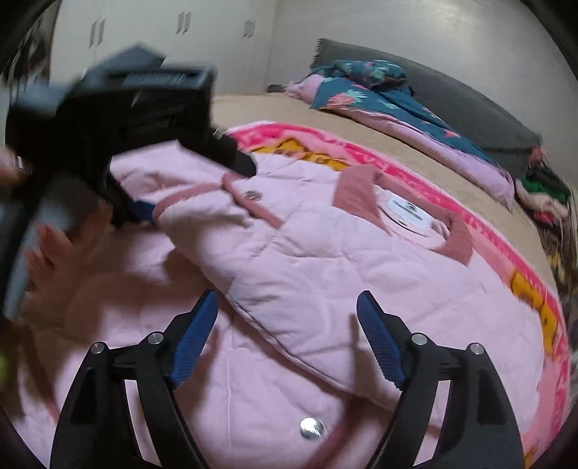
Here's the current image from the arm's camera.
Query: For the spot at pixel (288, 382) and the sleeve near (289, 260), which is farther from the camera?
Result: The sleeve near (289, 260), I'd say.
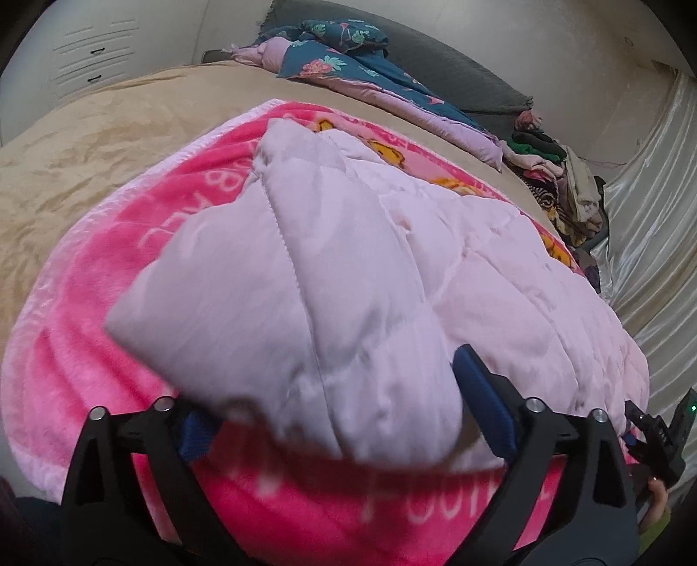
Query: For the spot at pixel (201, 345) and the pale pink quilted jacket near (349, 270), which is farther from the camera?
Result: The pale pink quilted jacket near (349, 270), I'd say.
